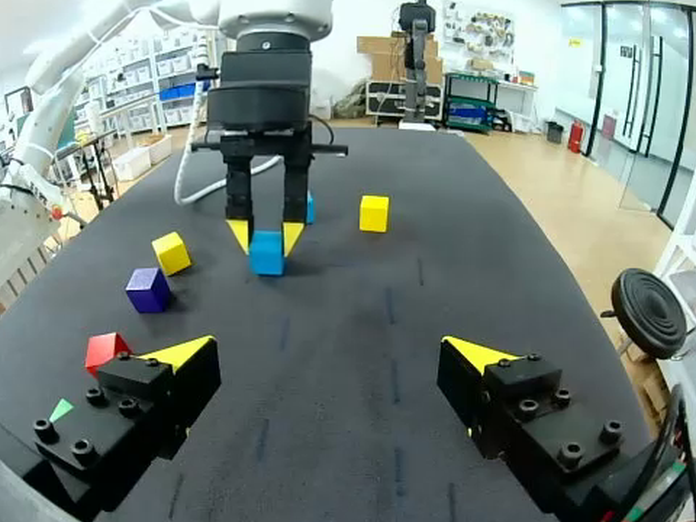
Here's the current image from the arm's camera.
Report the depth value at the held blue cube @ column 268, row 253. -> 10.6 inches.
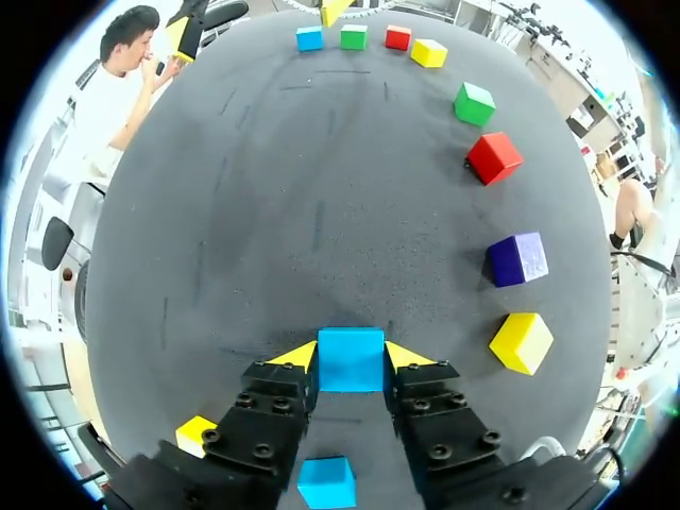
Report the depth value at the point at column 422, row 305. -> 5.2 inches.
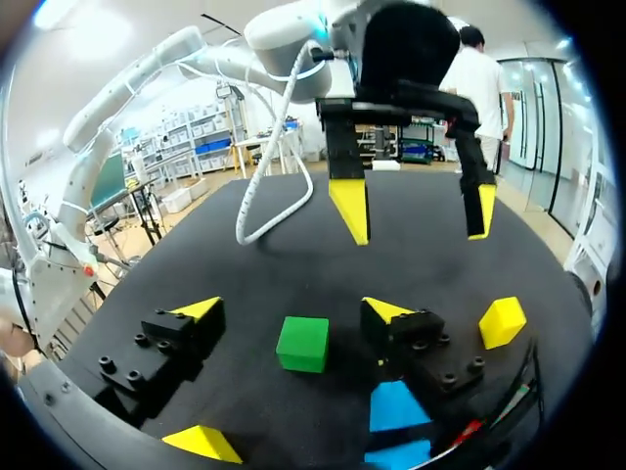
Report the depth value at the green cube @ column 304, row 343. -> 4.5 inches.
